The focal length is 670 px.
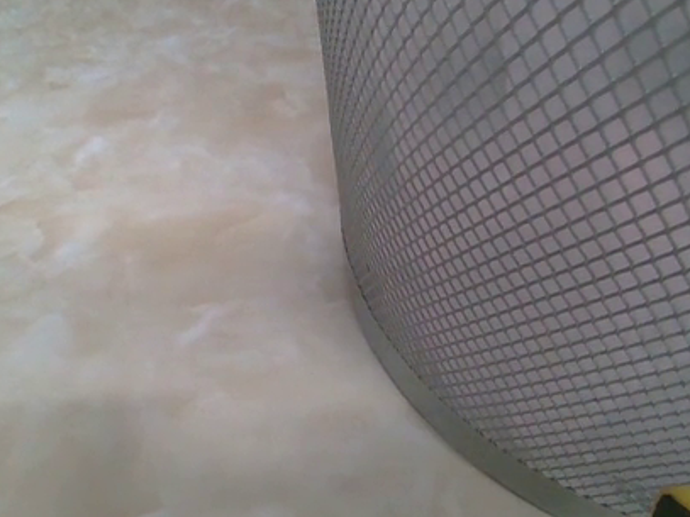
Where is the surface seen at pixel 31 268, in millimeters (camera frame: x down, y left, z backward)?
(3, 106, -220)

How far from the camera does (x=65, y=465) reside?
171 mm

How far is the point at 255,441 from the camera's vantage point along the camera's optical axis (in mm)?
175

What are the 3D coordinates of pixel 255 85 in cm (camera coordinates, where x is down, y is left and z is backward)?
(-7.6, 4.0, -29.3)

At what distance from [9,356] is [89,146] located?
0.103 meters

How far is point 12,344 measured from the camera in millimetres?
198

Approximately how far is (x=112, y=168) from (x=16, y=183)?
0.038m

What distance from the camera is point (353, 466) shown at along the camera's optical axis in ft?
0.557

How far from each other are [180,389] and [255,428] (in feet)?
0.084

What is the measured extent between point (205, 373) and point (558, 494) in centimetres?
9.8

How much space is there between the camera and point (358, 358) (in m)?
0.193

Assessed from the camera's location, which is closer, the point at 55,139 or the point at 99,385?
the point at 99,385

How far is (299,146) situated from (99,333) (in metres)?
0.107

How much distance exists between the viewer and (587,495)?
0.479ft

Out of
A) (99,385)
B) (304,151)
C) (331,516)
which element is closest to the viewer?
(331,516)

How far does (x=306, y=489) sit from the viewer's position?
16.6 cm

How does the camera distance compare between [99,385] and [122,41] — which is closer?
[99,385]

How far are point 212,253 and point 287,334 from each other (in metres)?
0.044

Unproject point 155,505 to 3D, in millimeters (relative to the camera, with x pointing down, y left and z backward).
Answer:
(62, 48, -163)

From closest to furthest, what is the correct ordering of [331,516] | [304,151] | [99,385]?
1. [331,516]
2. [99,385]
3. [304,151]

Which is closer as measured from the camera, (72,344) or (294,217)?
(72,344)

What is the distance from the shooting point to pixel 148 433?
17.7 centimetres

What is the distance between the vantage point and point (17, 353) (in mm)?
196
